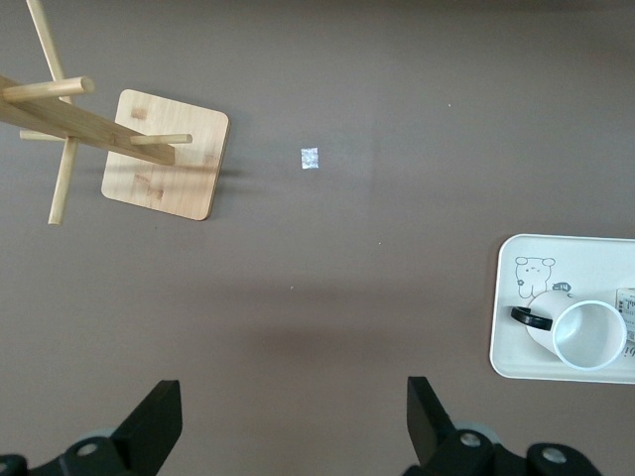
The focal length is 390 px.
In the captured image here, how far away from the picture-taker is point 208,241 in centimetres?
57.5

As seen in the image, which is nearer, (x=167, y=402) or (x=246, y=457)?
(x=167, y=402)

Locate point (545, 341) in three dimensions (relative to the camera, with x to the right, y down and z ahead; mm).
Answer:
(306, 136, 520)

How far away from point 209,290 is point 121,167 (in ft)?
0.727

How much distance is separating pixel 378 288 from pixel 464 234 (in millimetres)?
151

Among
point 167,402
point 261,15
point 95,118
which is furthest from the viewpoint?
point 261,15

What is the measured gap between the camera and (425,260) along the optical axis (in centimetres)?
57.4

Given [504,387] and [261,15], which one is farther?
[504,387]

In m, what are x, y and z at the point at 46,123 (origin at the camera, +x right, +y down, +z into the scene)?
(-0.215, -0.093, 0.298)

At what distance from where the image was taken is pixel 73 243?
0.577 meters

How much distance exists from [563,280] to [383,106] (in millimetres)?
373

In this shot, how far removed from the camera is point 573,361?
0.508m

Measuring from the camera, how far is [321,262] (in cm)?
57.5

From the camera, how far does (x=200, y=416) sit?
595 mm

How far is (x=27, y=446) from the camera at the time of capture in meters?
0.601

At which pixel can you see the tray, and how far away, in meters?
(511, 347), 0.578 meters

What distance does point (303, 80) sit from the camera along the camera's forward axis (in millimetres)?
556

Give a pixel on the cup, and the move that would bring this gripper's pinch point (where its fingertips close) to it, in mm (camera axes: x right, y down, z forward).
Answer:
(589,334), offset (395, 70, 380)

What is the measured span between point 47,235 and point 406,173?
21.54 inches
